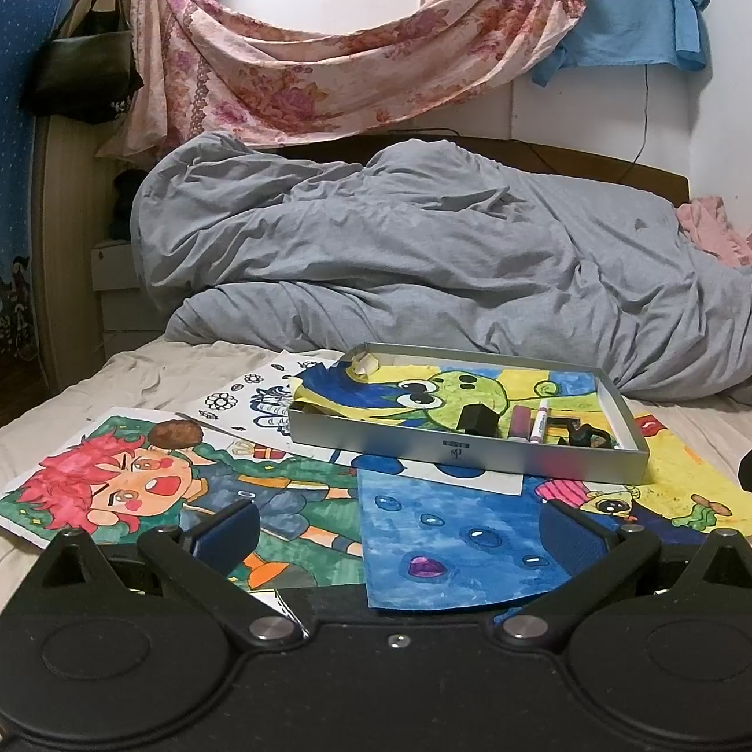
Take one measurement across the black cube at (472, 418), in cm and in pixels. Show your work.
Actual size ≈ 4.0 cm
Edges: (459, 417), (498, 422)
Size in pixels = √((498 − 459)² + (422 − 417)²) = 39 px
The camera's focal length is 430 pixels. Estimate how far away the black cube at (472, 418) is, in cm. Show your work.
Depth = focal length × actual size ÷ size in pixels = 430 × 4.0 ÷ 39 = 44.1 cm
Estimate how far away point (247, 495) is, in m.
0.336
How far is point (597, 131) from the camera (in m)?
1.201
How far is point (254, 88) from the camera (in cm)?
100.9
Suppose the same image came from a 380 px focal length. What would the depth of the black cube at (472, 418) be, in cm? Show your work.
Depth = focal length × actual size ÷ size in pixels = 380 × 4.0 ÷ 39 = 39.0 cm
